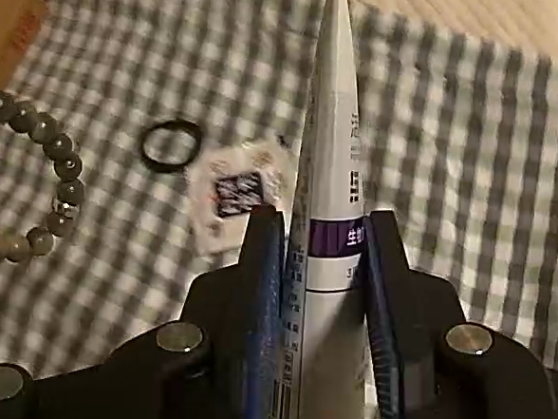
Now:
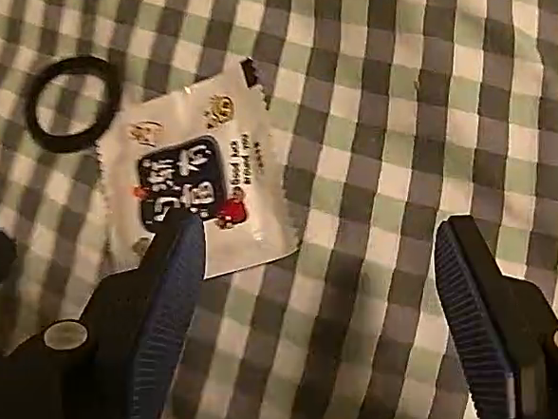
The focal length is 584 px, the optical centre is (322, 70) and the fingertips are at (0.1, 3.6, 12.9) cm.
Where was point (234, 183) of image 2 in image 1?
[271, 196]
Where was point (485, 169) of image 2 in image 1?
[399, 199]
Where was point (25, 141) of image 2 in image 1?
[136, 163]
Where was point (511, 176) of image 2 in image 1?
[413, 203]
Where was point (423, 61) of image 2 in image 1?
[374, 142]
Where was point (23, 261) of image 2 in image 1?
[132, 232]
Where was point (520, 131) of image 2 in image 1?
[420, 182]
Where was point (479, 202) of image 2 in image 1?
[396, 214]
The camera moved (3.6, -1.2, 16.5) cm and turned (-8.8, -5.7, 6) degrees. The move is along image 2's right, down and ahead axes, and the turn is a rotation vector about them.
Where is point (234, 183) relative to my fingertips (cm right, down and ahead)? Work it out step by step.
Match in image 1: (271, 196)
Lens distortion: small
Corrected for the turn = (271, 196) rotated by (8.8, 5.7, -6) degrees = (338, 106)
Parallax in x = 338 - 234 = 104 px
Pixels from centre = 338 - 322 = 16 px
Depth = (focal length * move right - pixels from centre * move ahead) / parallax = (584 * 3.6 - 16 * 16.5) / 104 = (2102.4 - 264) / 104 = 1838.4 / 104 = 17.7 cm
Right of the camera = (x - centre x) * depth / focal length = (234 - 322) * 17.7 / 584 = -2.7 cm
Down from the camera = (y - centre y) * depth / focal length = (183 - 70) * 17.7 / 584 = 3.4 cm
From the fingertips = (right, down, depth) - fingertips = (-2.7, 3.4, 17.7) - (0.1, 3.6, 12.9) = (-2.8, -0.2, 4.8) cm
Would closing now pinch that exact spot? no
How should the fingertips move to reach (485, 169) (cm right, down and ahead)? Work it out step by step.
Match in image 1: (399, 199)
Lens distortion: small
Corrected for the turn = (399, 199) rotated by (8.8, 5.7, -6) degrees = (465, 97)
Parallax in y = 97 - 169 = -72 px
Pixels from centre = 97 - 70 = 27 px
Depth = (focal length * move down - pixels from centre * move ahead) / parallax = (584 * (-1.2) - 27 * 16.5) / (-72) = (-700.8 - 445.5) / (-72) = -1146.3 / (-72) = 15.9 cm
Right of the camera: about 4.6 cm
Down from the camera: about 2.8 cm
From the fingertips = (right, down, depth) - fingertips = (4.6, 2.8, 15.9) - (0.1, 3.6, 12.9) = (4.5, -0.8, 3.0) cm
Would closing now pinch that exact spot? no
